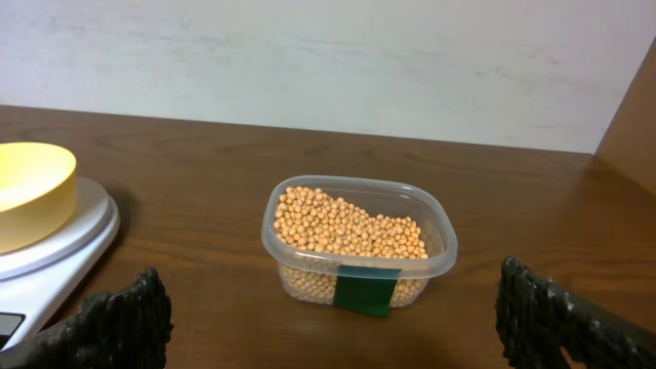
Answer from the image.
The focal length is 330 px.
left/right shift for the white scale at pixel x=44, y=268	9 inches to the left.
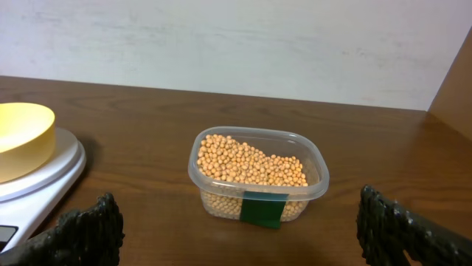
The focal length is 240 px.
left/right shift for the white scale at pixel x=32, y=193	9 inches to the left.
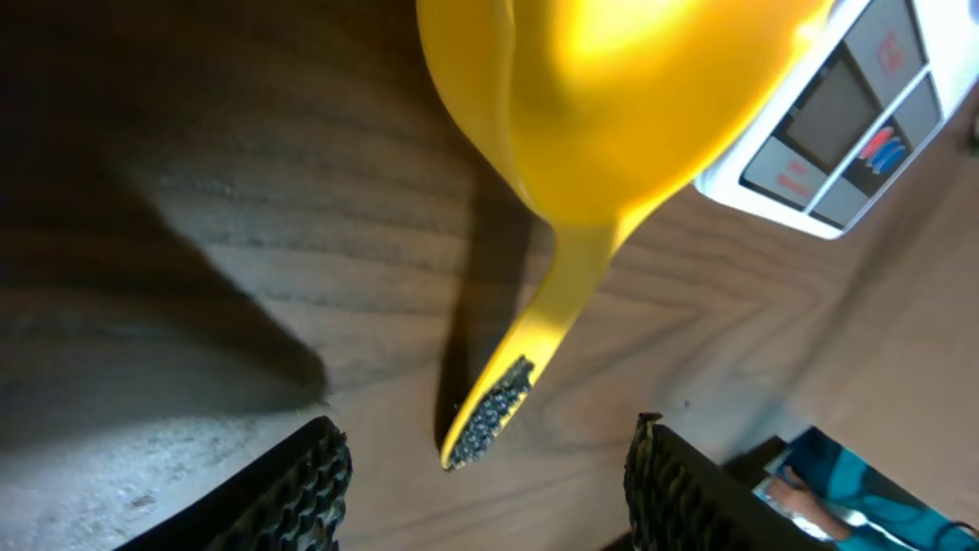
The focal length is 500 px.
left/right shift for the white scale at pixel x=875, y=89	4 inches to the right.
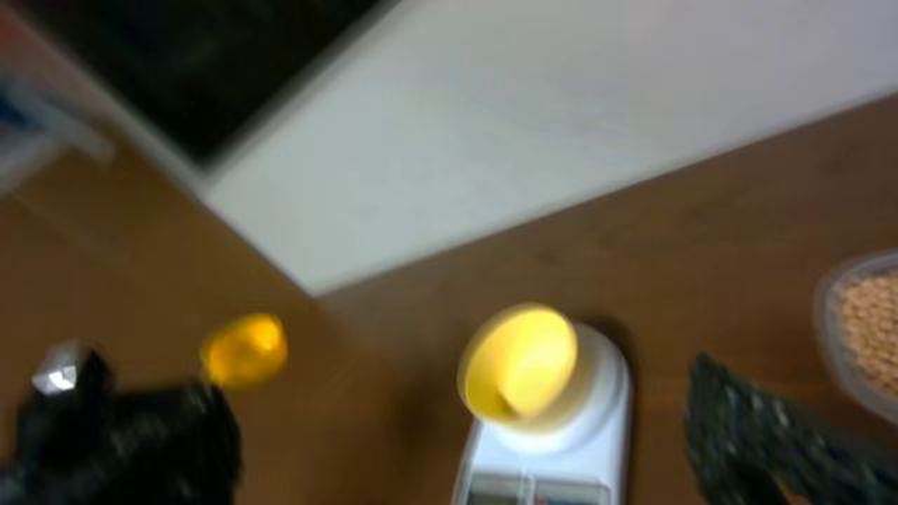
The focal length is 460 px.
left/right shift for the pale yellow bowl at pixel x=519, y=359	3 inches to the right.
